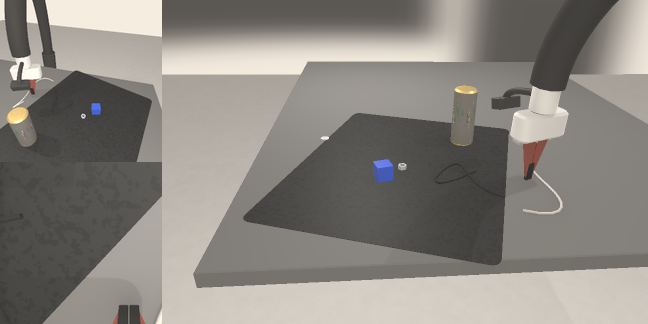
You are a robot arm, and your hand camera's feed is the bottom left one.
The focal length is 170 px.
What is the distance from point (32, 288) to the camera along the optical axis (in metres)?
0.155

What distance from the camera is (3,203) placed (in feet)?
0.457

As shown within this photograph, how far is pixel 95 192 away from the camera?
118 mm

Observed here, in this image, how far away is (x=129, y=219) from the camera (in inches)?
4.58

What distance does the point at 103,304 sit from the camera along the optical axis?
0.143m
